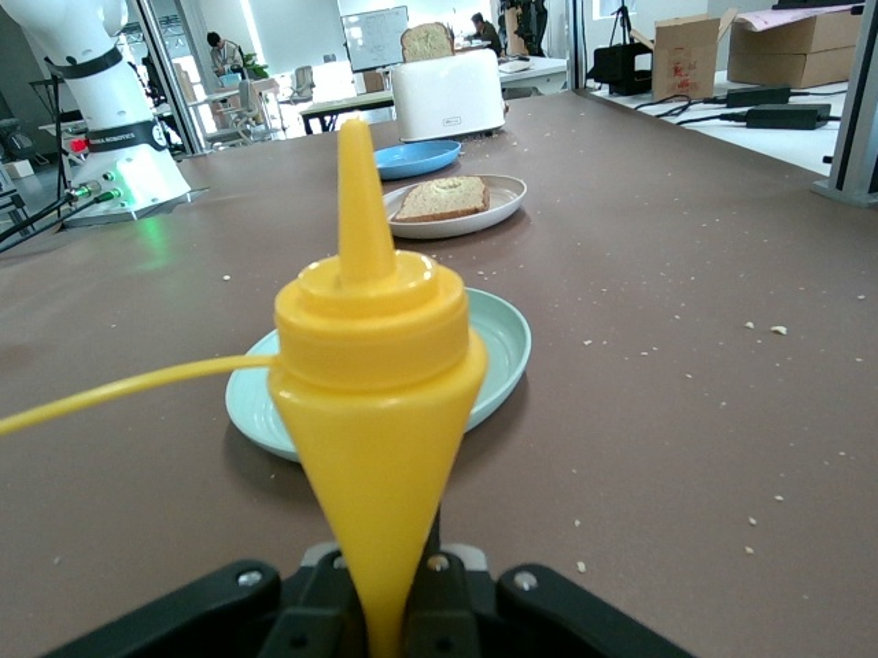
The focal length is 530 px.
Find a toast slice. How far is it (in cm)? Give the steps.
Location: (453, 198)
Edge pixels: (402, 204), (489, 193)
Span in pixels = √((489 − 402)² + (204 − 193)²) = 88 px
True span ≈ 11.2 cm
Distance = focal length × true span / span in pixels = 530 × 11.2 / 88 = 67.5 cm
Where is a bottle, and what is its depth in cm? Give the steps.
Location: (376, 377)
Edge pixels: (276, 362), (466, 418)
Span in pixels = √((466 − 276)² + (418 − 362)²) = 198 px
True span ≈ 3.9 cm
Distance = focal length × true span / span in pixels = 530 × 3.9 / 198 = 10.4 cm
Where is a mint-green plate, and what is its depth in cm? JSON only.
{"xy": [504, 329], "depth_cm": 37.4}
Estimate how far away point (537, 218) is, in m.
0.614
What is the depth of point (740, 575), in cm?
20.6
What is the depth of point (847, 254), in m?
0.425
